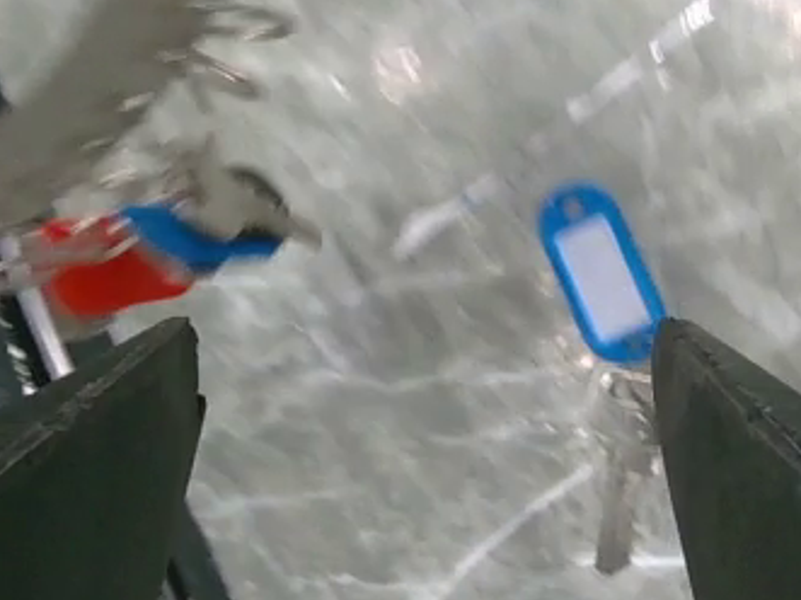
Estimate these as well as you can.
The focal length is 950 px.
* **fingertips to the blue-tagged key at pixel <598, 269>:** 10.6 cm
